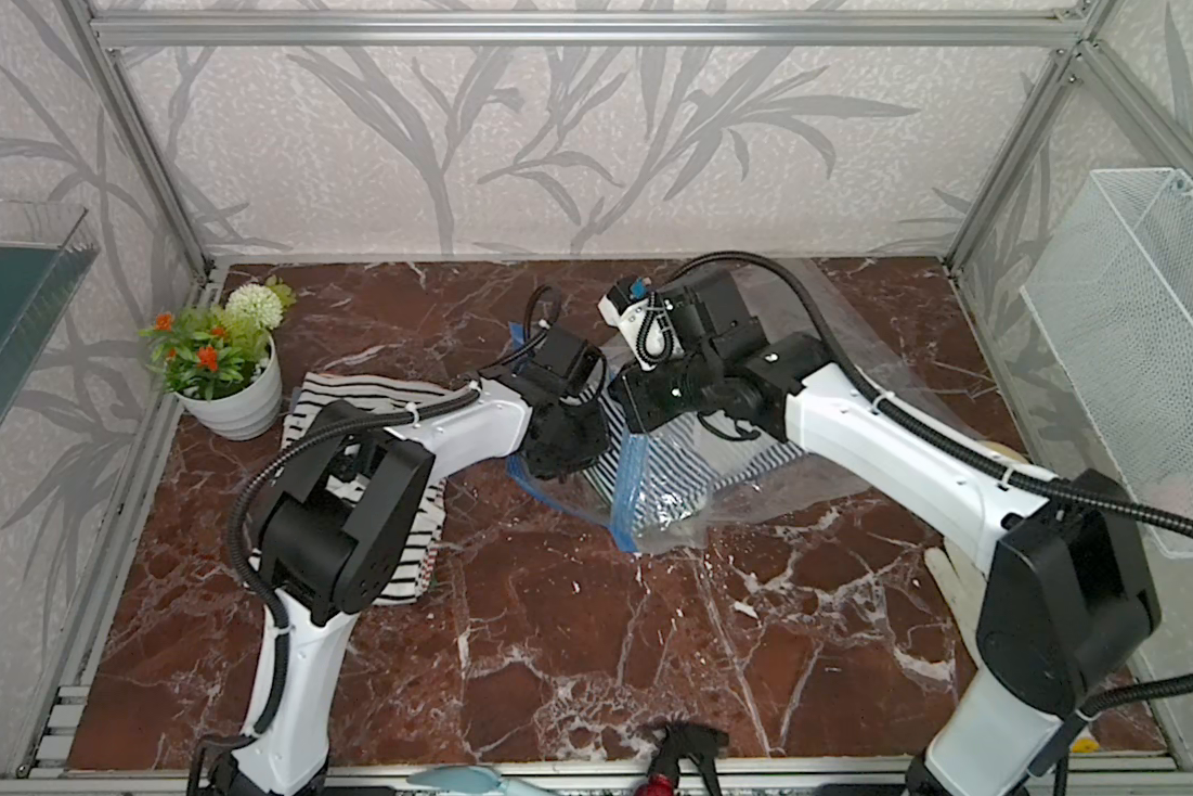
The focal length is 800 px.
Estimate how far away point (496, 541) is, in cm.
94.4
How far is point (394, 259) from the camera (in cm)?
123.9
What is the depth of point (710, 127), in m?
1.101
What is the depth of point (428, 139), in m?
1.110
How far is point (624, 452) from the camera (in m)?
0.845
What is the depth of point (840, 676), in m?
0.848
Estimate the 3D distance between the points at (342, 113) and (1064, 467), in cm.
106.7
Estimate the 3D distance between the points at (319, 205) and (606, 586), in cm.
69.2
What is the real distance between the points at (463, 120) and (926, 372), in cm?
72.8
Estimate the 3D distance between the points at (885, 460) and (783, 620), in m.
0.412
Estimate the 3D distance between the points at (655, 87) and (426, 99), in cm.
30.4
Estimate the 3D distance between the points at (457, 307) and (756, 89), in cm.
51.6
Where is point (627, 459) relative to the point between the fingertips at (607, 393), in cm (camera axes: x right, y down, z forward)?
1.9, 6.7, -3.2
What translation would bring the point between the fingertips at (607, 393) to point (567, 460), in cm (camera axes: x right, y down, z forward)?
-4.3, 7.7, 2.4
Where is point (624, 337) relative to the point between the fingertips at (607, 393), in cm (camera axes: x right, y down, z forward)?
1.1, -6.1, -8.4
